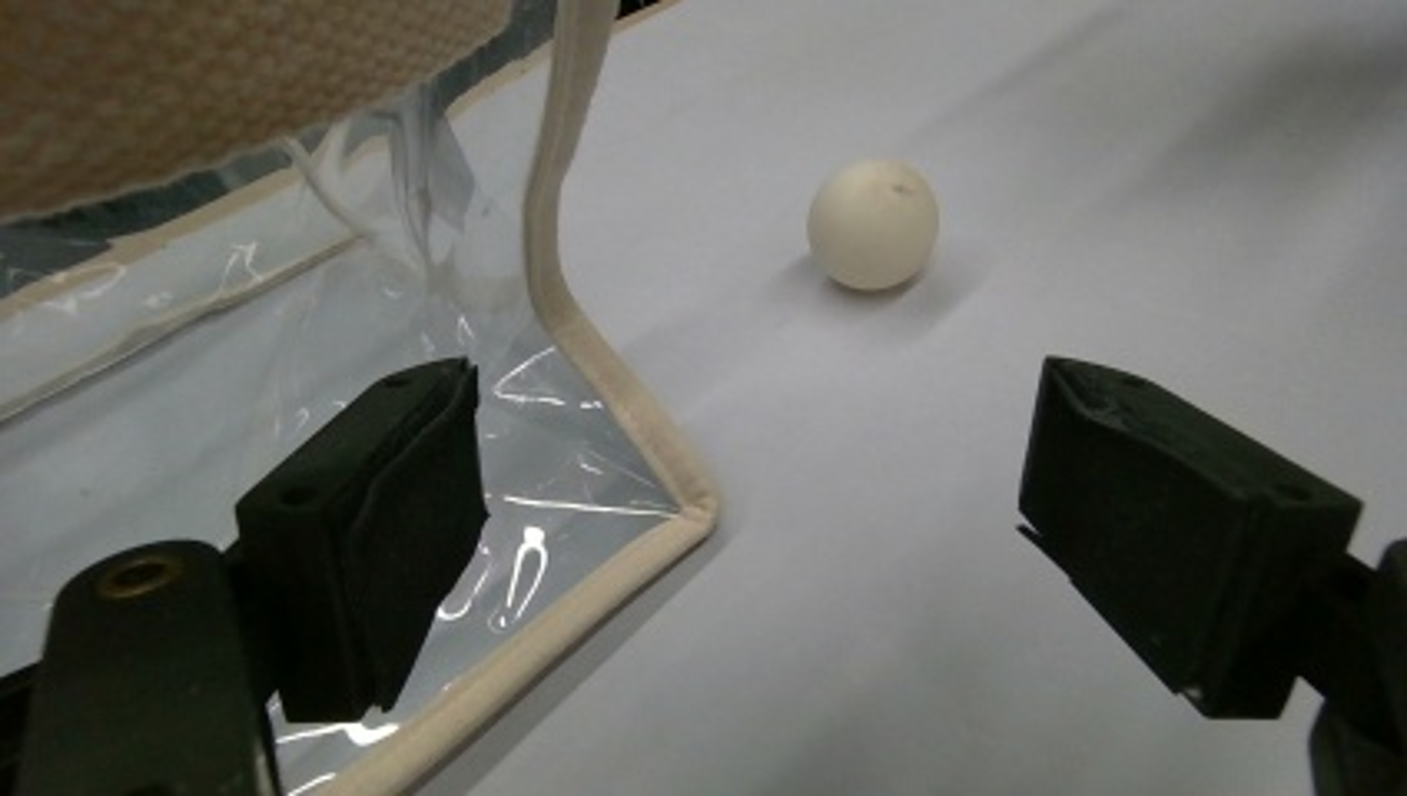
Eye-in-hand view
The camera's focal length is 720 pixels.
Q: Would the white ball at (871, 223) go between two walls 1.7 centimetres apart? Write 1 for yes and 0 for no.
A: 0
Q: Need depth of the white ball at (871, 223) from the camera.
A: about 21 centimetres
